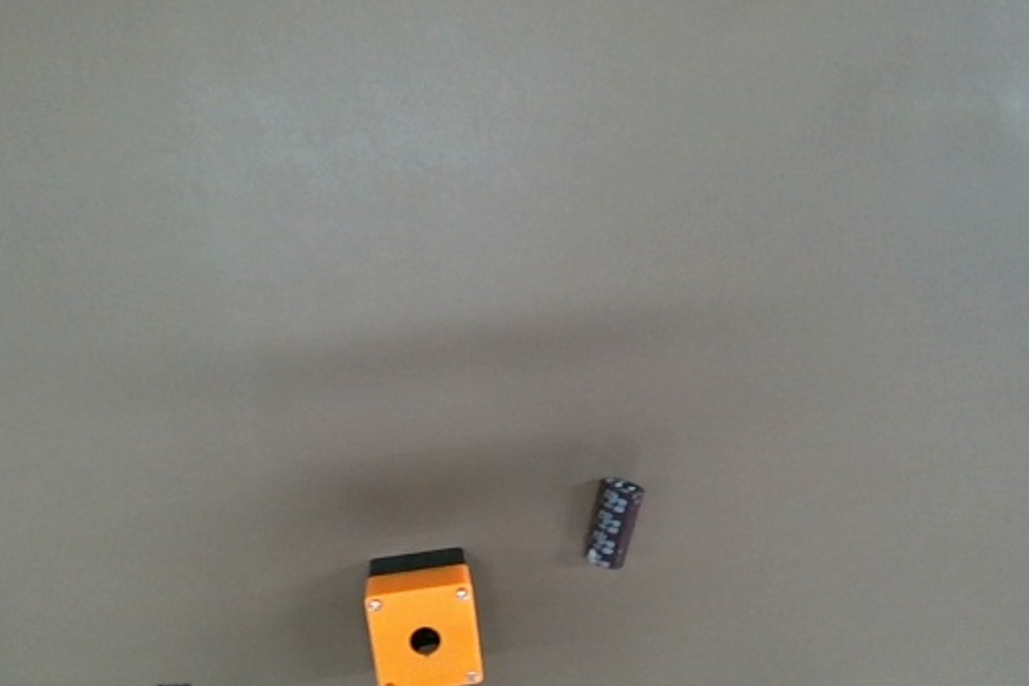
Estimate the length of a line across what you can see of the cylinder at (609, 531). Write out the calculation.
True size ≈ 6.6 cm
Opposite edges: (601, 566), (623, 480)
Size in pixels = √((623 - 601)² + (566 - 480)²) = 89 px
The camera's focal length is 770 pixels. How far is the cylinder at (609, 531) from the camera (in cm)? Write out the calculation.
Depth = focal length · true size / size in pixels = 770 · 6.6 / 89 = 57.1 cm
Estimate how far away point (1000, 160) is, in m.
0.536
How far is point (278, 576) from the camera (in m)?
0.568
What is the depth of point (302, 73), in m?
0.481
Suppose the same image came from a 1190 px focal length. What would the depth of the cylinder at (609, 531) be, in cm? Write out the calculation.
Depth = focal length · true size / size in pixels = 1190 · 6.6 / 89 = 88.2 cm
